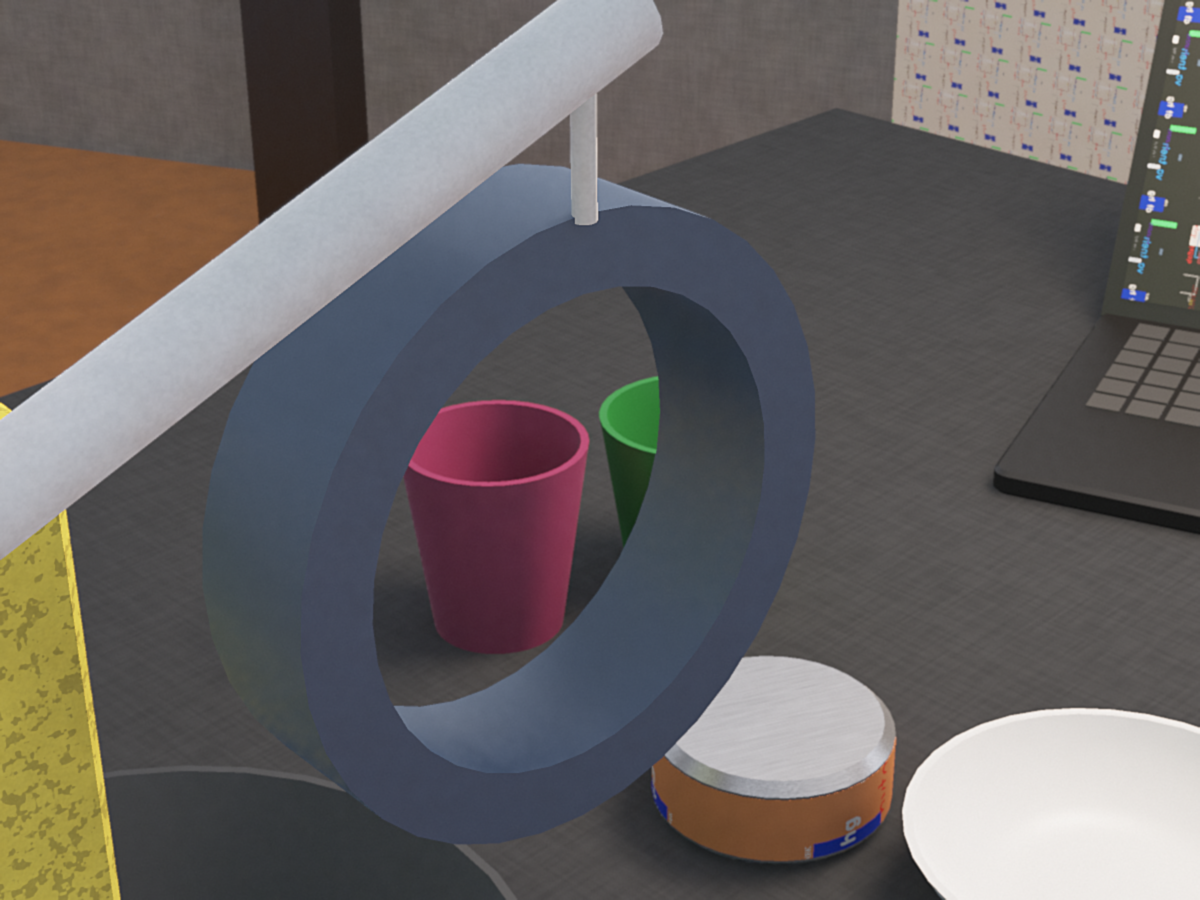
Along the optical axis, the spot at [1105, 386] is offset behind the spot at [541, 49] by 75.3 centimeters.
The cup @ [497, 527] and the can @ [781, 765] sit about 15.7 centimeters from each other.
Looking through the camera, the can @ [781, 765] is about 69.2 centimeters away.
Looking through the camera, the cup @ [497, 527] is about 78.5 centimeters away.
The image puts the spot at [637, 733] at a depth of 32.5 centimeters.
